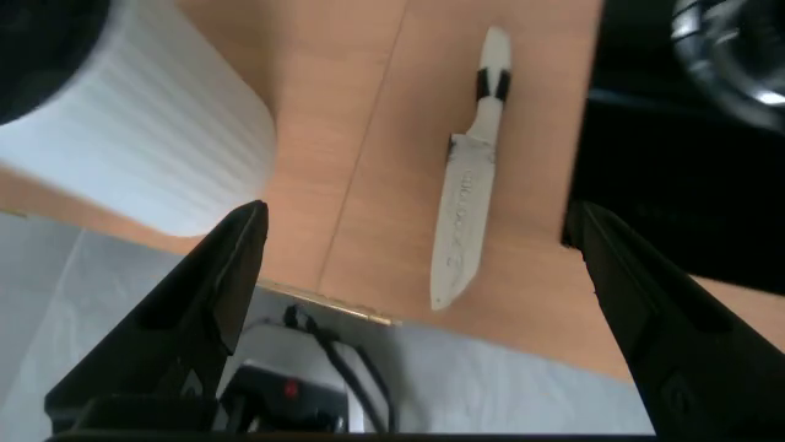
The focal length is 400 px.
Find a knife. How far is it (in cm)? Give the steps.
Position in the image: (470, 203)
Endpoints: (447, 304), (493, 27)
Apparent span = √((493 − 447)² + (304 − 27)²) = 281 px
Real span ≈ 28.1 cm
Depth = focal length × real span / apparent span = 400 × 28.1 / 281 = 40.0 cm
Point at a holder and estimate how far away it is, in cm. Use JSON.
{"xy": [147, 135], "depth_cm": 24.9}
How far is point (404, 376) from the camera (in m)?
1.088
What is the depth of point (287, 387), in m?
0.988
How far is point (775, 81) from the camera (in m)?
0.365
